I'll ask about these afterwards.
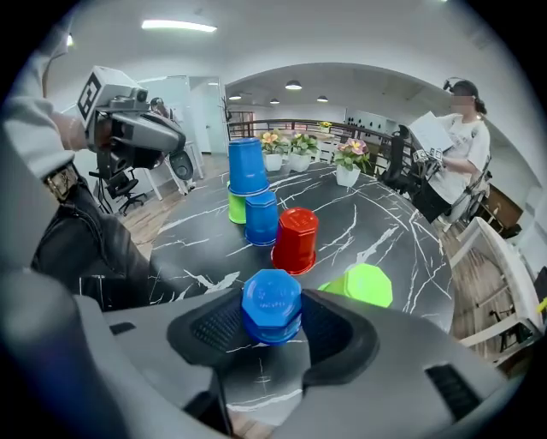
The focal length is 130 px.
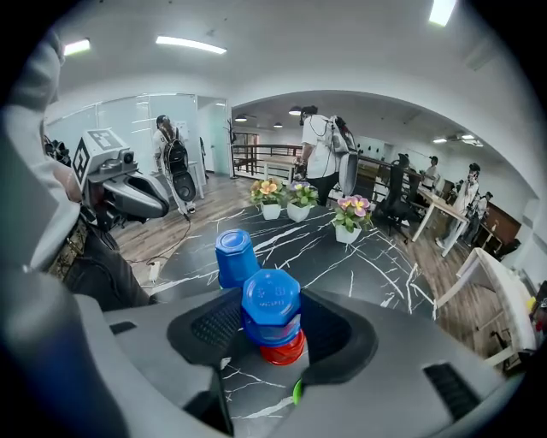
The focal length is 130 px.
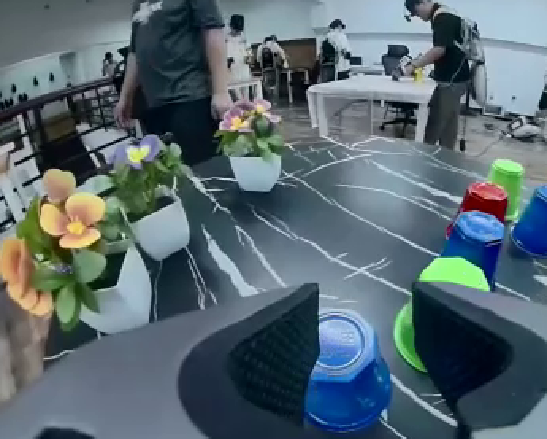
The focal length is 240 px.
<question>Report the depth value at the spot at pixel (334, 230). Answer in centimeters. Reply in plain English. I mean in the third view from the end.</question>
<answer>Close to 24.7 centimetres.</answer>
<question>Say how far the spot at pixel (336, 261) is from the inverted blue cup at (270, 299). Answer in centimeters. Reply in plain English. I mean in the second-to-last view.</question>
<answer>They're about 29.0 centimetres apart.</answer>
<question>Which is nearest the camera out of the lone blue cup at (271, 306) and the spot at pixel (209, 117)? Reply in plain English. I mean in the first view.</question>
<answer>It's the lone blue cup at (271, 306).</answer>
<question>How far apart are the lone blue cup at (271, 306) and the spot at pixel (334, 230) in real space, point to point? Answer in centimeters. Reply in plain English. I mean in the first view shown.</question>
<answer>Somewhere around 20.4 centimetres.</answer>
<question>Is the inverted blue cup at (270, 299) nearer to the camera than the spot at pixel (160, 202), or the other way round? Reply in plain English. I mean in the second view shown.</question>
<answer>The inverted blue cup at (270, 299), by the look of it.</answer>
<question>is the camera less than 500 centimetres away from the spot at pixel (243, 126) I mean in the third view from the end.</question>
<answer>Yes.</answer>
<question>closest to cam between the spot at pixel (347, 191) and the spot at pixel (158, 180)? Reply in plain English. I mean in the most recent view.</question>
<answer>Should be the spot at pixel (158, 180).</answer>
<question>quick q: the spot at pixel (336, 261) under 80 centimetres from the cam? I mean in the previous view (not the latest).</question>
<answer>Yes.</answer>
